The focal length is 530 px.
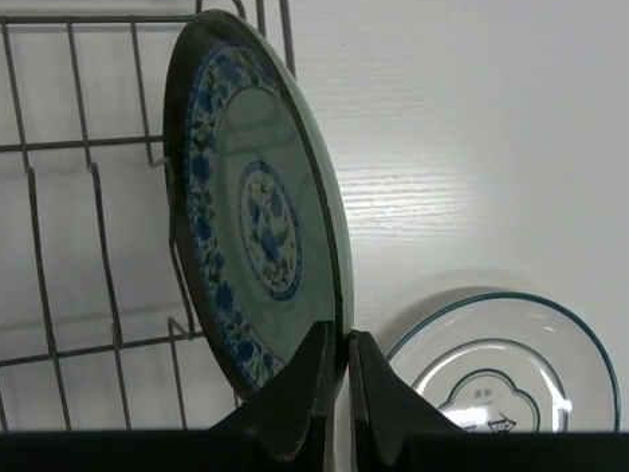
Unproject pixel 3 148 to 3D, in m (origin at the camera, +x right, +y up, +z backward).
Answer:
(-0.164, 0.046, -0.290)

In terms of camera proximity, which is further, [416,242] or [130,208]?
[416,242]

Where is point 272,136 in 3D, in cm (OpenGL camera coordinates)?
(-1.4, 3.3, -18.0)

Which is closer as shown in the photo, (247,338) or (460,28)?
(247,338)

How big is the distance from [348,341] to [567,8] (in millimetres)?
327

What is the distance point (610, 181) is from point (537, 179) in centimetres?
6.1

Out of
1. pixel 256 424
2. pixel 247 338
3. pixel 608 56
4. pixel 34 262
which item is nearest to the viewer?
pixel 256 424

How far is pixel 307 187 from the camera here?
0.560 ft

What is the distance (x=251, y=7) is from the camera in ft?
1.029

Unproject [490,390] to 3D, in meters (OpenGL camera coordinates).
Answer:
(0.123, -0.108, -0.356)

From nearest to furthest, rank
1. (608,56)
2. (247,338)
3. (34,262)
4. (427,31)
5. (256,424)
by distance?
(256,424), (247,338), (34,262), (427,31), (608,56)

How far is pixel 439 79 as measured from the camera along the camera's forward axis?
0.338m

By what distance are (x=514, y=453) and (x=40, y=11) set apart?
1.088 ft

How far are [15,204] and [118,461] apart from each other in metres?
0.303

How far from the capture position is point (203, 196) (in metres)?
0.229

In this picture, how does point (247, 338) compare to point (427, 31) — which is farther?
point (427, 31)

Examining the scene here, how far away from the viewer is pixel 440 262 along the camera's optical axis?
0.345 metres

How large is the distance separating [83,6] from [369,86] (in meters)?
0.164

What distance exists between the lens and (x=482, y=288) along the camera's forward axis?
0.351 meters

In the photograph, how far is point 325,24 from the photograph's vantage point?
0.322 m

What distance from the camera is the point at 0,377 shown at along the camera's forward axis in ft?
0.975

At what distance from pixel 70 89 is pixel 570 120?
315 mm

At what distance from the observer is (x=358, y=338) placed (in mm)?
127
